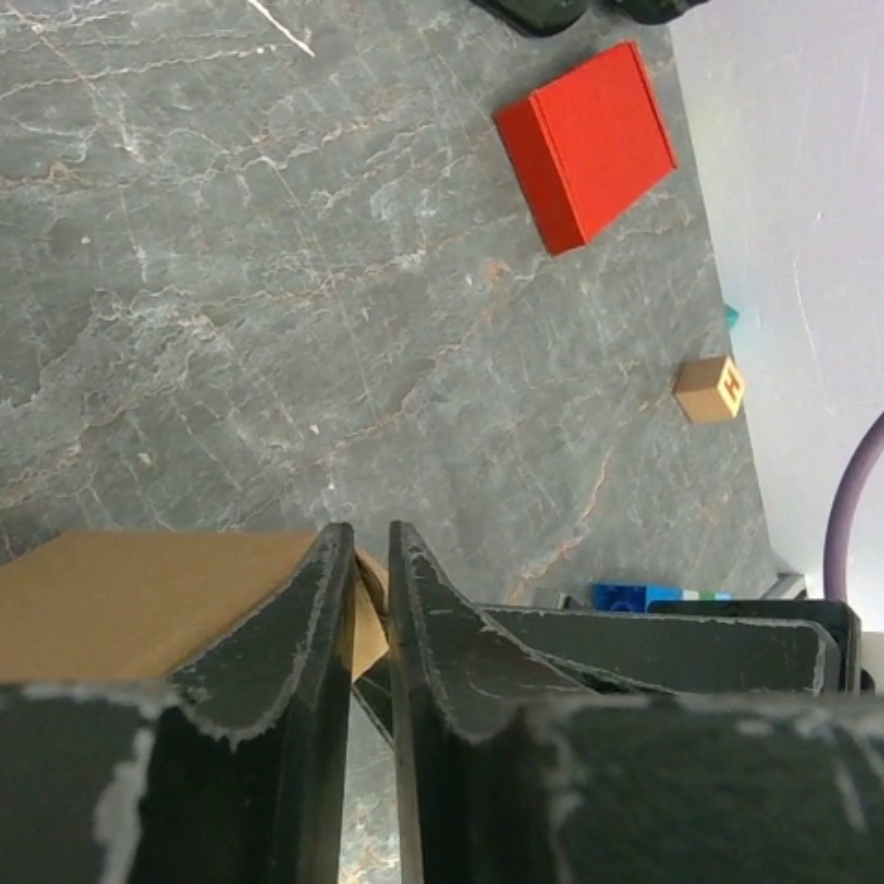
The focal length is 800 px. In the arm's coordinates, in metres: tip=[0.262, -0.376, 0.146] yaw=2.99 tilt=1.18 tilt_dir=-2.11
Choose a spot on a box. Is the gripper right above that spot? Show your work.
Box: pixel (584, 133)
Spot straight below the gripper: (196, 549)
Error right in the picture ≈ 0.246 m
Error up in the picture ≈ 0.219 m
Picture right, in the arm's axes = (cos(yaw), sin(yaw)) = (cos(2.99), sin(2.99)) = (-0.989, 0.151)
Picture up, in the arm's axes = (-sin(yaw), cos(yaw)) = (-0.151, -0.989)
Move = error right · picture right + error up · picture up = 0.246 · (-0.989, 0.151) + 0.219 · (-0.151, -0.989) = (-0.276, -0.179) m
Target = tip + move = (0.262, -0.376) + (-0.276, -0.179) = (-0.014, -0.555) m
Length of the move = √((-0.276)² + (-0.179)²) = 0.329 m
Lined up (within 0.02 m)? 0.329 ≥ 0.02, so no
